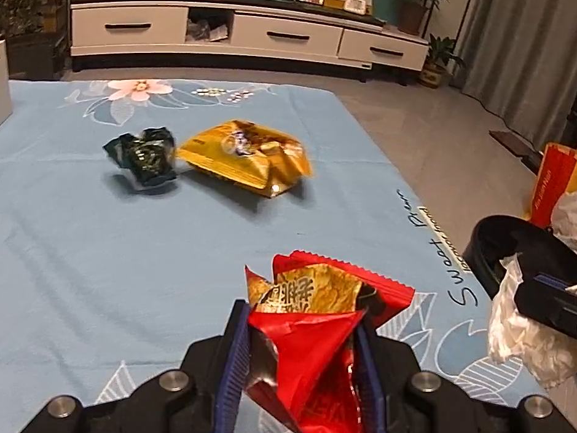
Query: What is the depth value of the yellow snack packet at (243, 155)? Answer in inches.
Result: ~14.2 inches
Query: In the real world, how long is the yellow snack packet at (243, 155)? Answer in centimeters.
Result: ~12.0 centimeters
